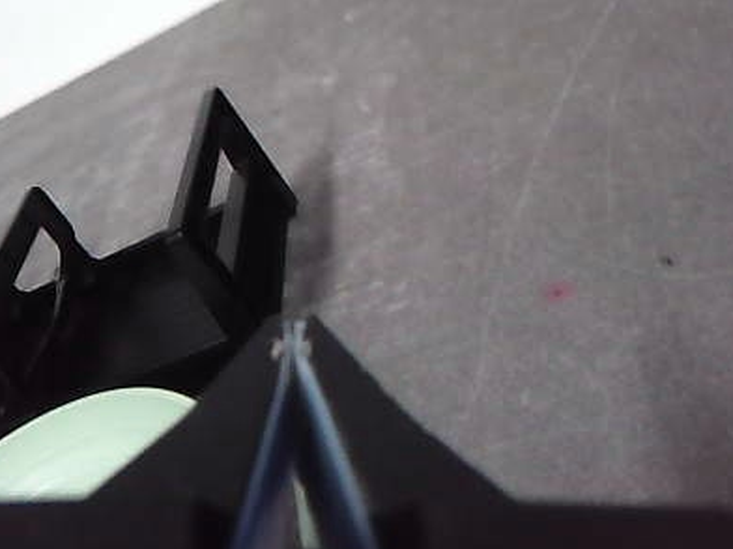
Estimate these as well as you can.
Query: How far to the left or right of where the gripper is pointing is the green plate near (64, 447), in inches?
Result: Left: 3.3 in
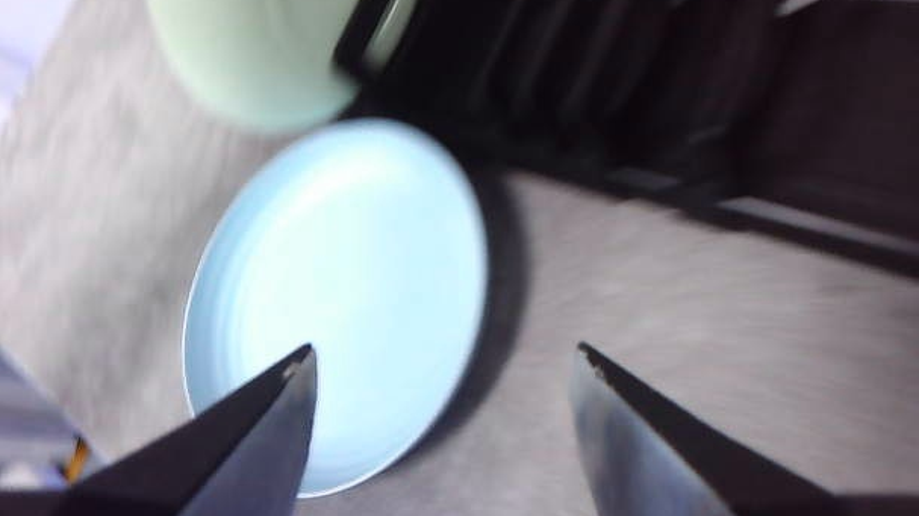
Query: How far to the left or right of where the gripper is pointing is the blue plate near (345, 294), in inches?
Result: Left: 2.2 in
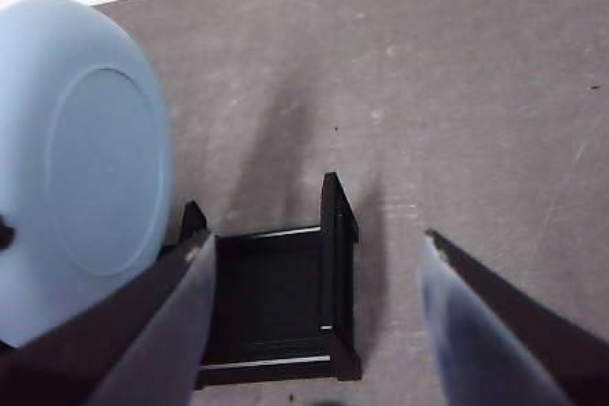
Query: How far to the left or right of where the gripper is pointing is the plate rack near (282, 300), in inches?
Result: Left: 1.0 in
